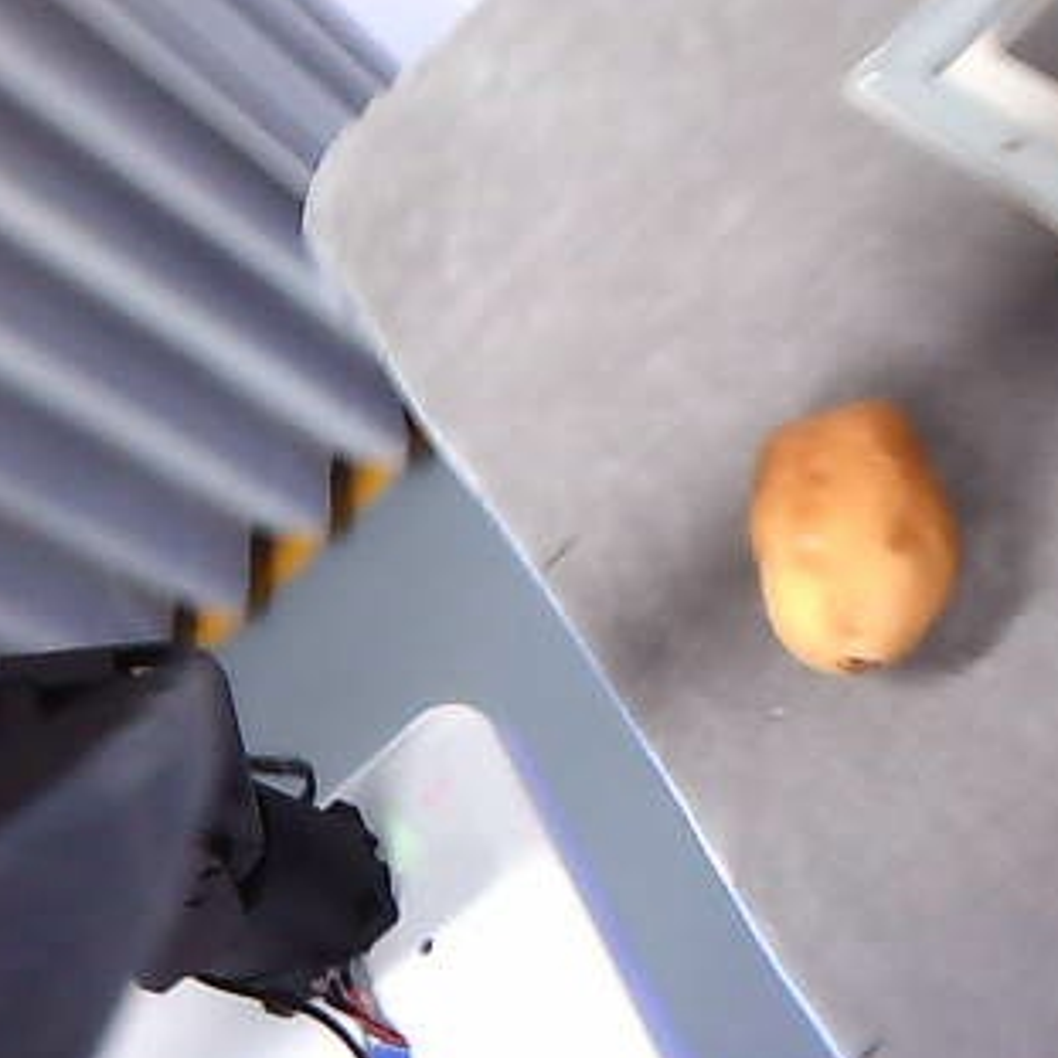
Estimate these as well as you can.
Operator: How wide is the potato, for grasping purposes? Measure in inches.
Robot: 2.5 inches
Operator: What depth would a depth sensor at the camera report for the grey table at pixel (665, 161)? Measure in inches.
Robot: 26.6 inches
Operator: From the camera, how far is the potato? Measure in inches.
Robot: 17.9 inches
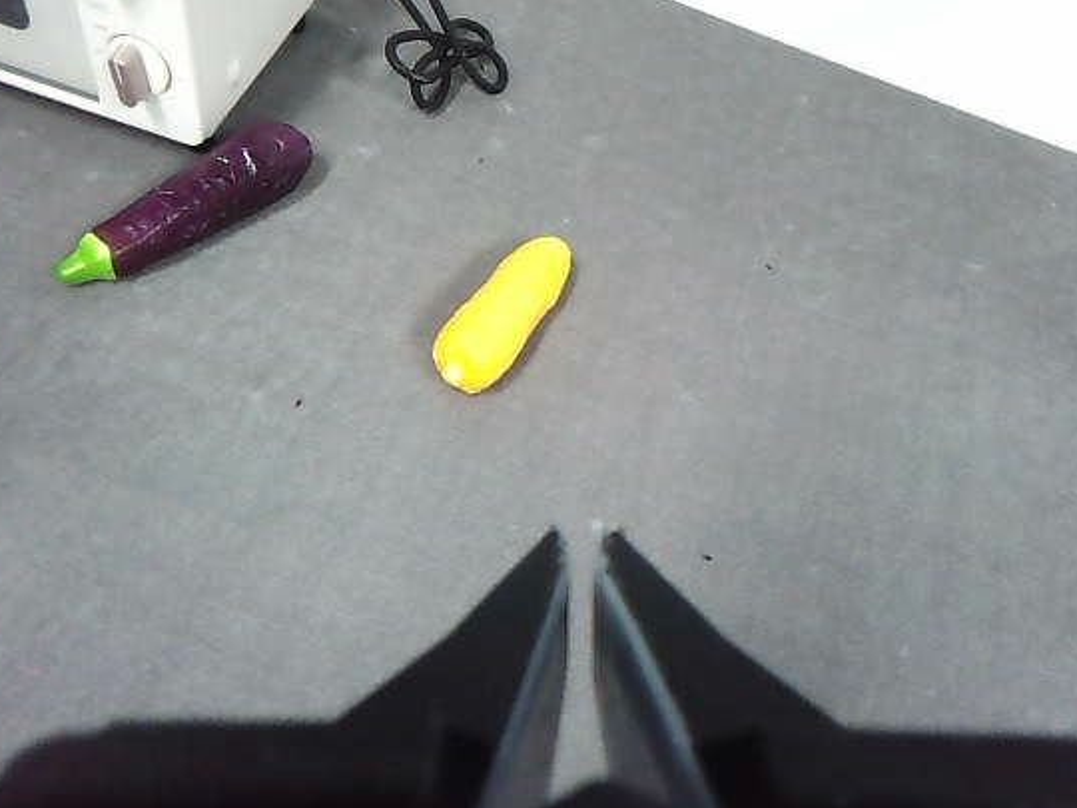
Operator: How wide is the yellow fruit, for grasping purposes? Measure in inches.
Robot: 1.7 inches
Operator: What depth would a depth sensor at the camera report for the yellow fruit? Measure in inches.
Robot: 20.5 inches
